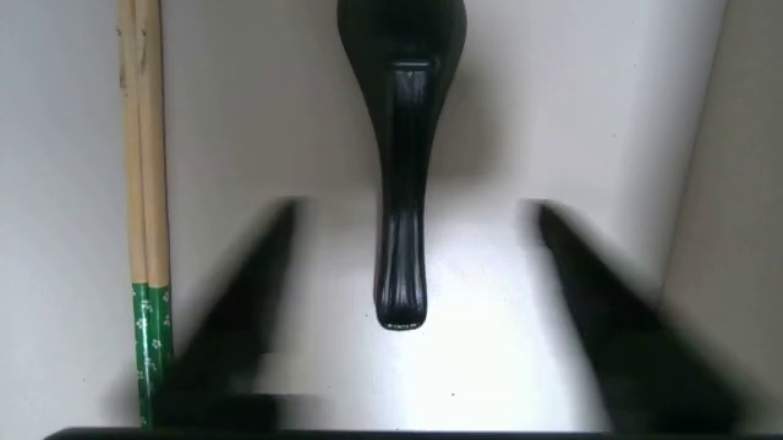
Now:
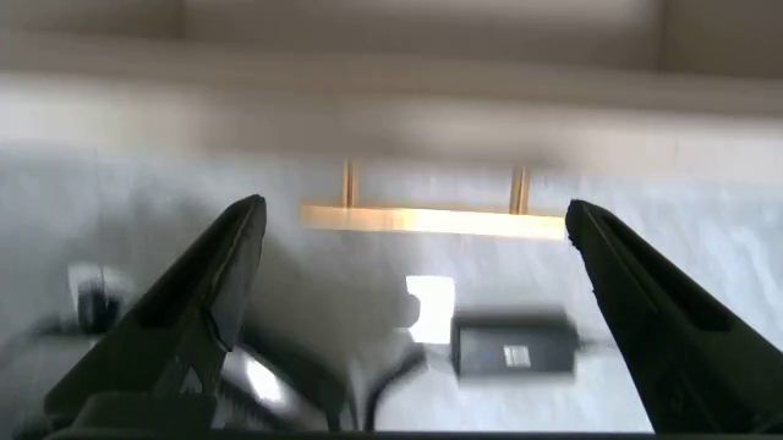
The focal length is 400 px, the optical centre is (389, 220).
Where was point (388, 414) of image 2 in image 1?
out of view
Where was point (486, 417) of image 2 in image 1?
out of view
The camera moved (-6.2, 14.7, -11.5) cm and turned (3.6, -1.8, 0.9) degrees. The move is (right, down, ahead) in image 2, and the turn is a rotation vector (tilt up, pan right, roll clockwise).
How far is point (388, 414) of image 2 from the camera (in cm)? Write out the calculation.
Match in image 1: out of view, so can't triangulate
Estimated depth: about 74.2 cm
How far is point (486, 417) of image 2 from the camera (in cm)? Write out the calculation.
Match in image 1: out of view, so can't triangulate
Estimated depth: about 75.2 cm
